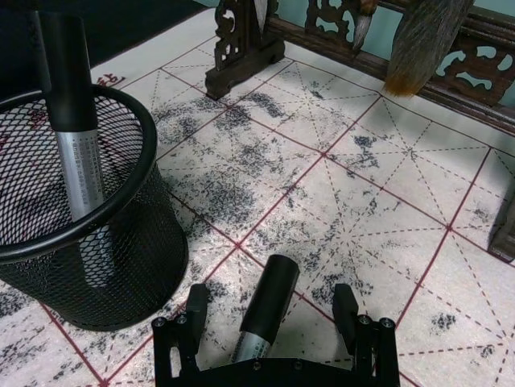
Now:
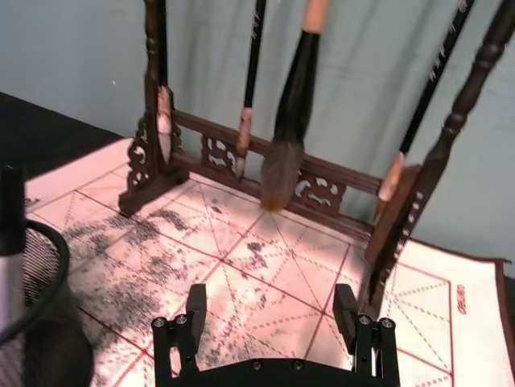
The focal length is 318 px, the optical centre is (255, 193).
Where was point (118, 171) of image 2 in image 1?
[204, 47]
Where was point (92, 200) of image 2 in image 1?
[177, 79]
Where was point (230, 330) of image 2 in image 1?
[333, 235]
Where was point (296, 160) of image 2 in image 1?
[459, 14]
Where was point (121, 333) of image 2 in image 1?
[214, 224]
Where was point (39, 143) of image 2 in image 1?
[121, 16]
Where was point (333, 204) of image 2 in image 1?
[496, 86]
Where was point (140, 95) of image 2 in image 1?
out of view
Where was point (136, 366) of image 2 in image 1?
[230, 259]
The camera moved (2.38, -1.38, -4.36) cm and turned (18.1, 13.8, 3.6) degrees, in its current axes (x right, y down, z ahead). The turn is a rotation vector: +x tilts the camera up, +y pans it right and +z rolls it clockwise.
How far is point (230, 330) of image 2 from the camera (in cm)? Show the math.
Match in image 1: (333, 235)
Lens distortion: small
Corrected for the turn = (333, 235) rotated by (-18.1, -13.8, -3.6) degrees = (264, 340)
Shift in x = 264 - 230 = 34 px
Pixels from centre = 264 - 255 = 9 px
Depth = (focal length * move right - pixels from centre * move ahead) / shift = (318 * 2.38 - 9 * (-4.36)) / 34 = (756.84 - (-39.24)) / 34 = 796.08 / 34 = 23.4 cm
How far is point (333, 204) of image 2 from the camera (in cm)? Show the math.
Match in image 1: (496, 86)
Lens distortion: small
Corrected for the turn = (496, 86) rotated by (-18.1, -13.8, -3.6) degrees = (381, 187)
Shift in x = 381 - 333 = 48 px
Pixels from centre = 381 - 255 = 126 px
Depth = (focal length * move right - pixels from centre * move ahead) / shift = (318 * 2.38 - 126 * (-4.36)) / 48 = (756.84 - (-549.36)) / 48 = 1306.2 / 48 = 27.2 cm
